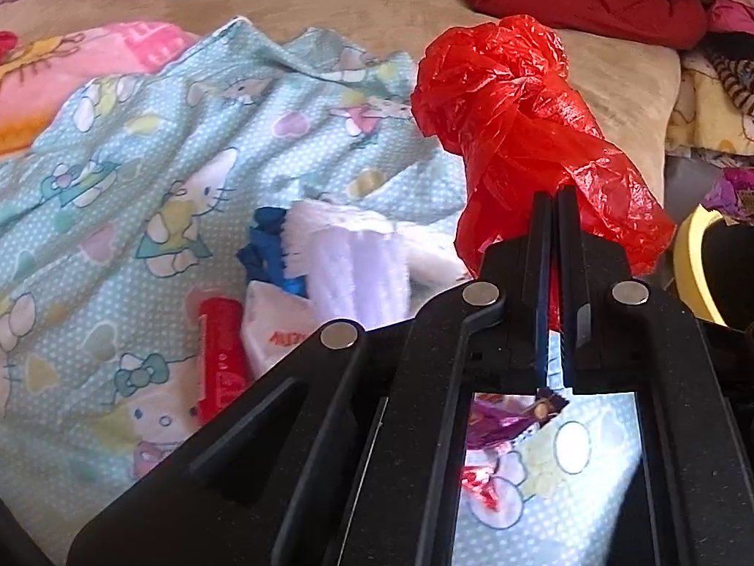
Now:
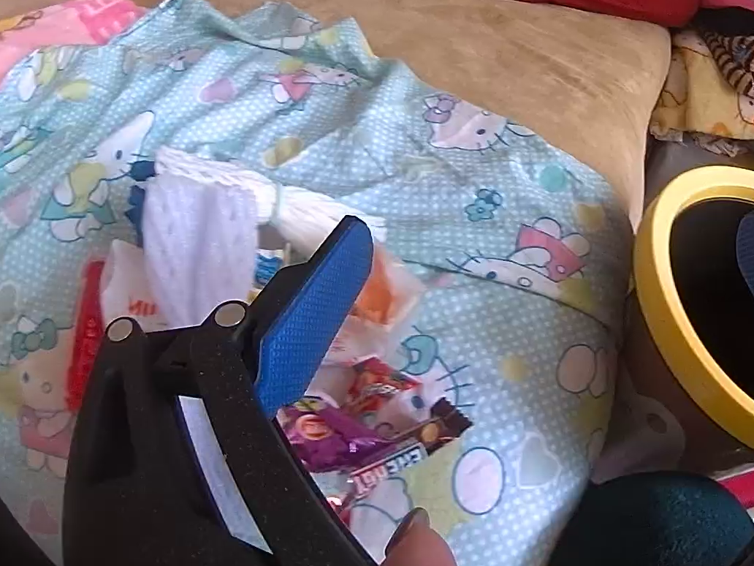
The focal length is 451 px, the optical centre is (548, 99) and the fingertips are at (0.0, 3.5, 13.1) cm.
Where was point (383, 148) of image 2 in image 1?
[458, 179]
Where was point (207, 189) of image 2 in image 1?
[365, 237]
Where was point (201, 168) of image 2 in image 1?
[338, 215]
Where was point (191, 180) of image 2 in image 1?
[346, 230]
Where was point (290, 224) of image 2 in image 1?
[417, 258]
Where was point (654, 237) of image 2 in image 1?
[691, 254]
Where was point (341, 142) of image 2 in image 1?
[420, 174]
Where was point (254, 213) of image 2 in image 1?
[404, 254]
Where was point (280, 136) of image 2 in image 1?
[361, 169]
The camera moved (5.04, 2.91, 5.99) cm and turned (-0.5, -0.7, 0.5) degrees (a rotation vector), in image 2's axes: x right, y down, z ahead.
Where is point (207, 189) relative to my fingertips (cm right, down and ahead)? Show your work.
Match in image 1: (365, 237)
Lens distortion: too large to triangulate
Depth: about 13.8 cm
Right of the camera: about -13.5 cm
Down from the camera: about 3.6 cm
From the fingertips = (right, down, depth) - fingertips = (-13.5, 3.6, 13.8) - (0.0, 3.5, 13.1) = (-13.5, 0.1, 0.7) cm
Would the fingertips close on that exact spot? no
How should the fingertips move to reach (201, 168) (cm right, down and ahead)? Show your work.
Match in image 1: (338, 215)
Lens distortion: too large to triangulate
Depth: about 16.3 cm
Right of the camera: about -16.3 cm
Down from the camera: about 3.2 cm
From the fingertips = (right, down, depth) - fingertips = (-16.3, 3.2, 16.3) - (0.0, 3.5, 13.1) = (-16.3, -0.3, 3.2) cm
Would the fingertips close on that exact spot? no
